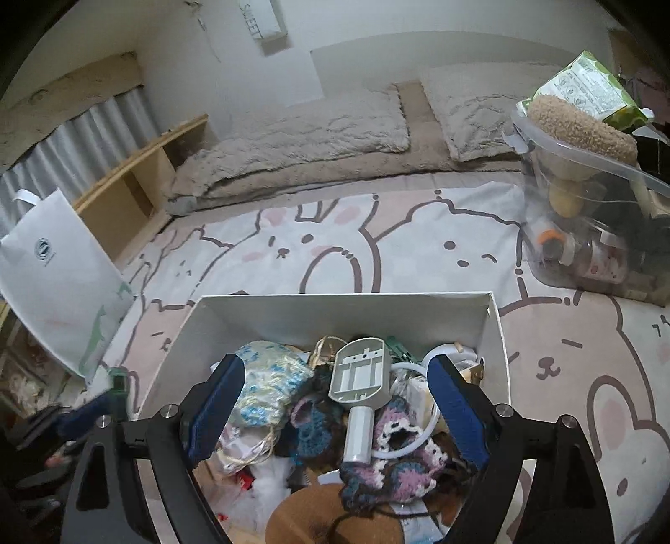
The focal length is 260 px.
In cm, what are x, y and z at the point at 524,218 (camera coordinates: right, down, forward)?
(32.4, -12.1, 35.0)

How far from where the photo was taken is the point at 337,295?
0.22m

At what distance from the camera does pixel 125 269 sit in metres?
0.64

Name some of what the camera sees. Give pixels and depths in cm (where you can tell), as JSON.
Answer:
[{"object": "bedspread", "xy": [377, 242], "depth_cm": 42.3}, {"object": "white box", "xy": [347, 299], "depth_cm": 22.0}, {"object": "wooden shelf", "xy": [138, 184], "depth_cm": 83.6}, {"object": "clear plastic bin", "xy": [595, 217]}, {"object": "white bag", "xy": [54, 275]}, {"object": "floral pouch", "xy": [268, 376], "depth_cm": 21.0}]

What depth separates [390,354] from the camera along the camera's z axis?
0.23 m

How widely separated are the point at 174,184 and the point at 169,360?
0.81m

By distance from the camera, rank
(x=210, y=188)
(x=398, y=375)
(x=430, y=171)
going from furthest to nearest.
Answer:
(x=210, y=188) > (x=430, y=171) > (x=398, y=375)

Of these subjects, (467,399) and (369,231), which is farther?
(369,231)

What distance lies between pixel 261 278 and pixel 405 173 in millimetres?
423

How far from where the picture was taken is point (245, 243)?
0.54 meters

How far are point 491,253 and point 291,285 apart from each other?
32.3 centimetres

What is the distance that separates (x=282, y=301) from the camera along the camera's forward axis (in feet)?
0.81

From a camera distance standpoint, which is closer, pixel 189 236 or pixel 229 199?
pixel 189 236

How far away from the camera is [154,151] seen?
0.70 metres

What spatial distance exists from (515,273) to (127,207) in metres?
1.32

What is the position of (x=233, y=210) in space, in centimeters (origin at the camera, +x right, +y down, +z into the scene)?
(-30.7, -22.7, 69.4)

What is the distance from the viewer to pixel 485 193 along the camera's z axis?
41.8 cm

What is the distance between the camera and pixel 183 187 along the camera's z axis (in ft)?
2.43
